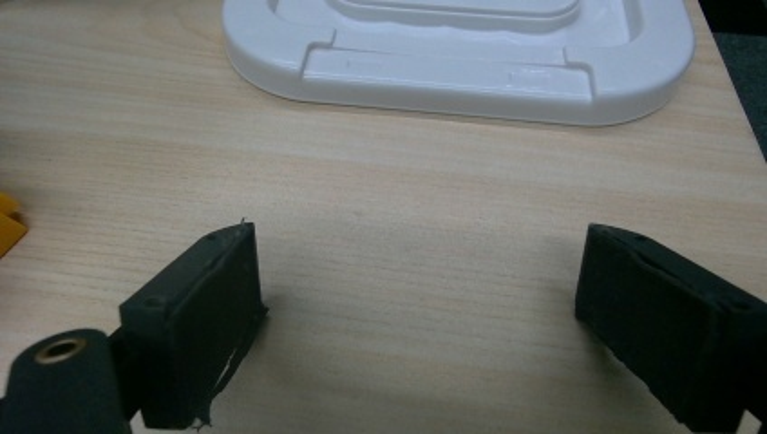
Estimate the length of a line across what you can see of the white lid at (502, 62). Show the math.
True size ≈ 15.1 cm
Edges: (232, 62), (688, 62)
Size in pixels = 688 - 232 = 456 px
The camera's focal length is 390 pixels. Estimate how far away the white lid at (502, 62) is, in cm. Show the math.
Distance = focal length · true size / size in pixels = 390 · 15.1 / 456 = 12.9 cm
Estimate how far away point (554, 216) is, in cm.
11.3
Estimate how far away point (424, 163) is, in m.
0.12
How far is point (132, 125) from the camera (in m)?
0.13
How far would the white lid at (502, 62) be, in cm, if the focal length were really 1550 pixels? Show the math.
Distance = focal length · true size / size in pixels = 1550 · 15.1 / 456 = 51.3 cm
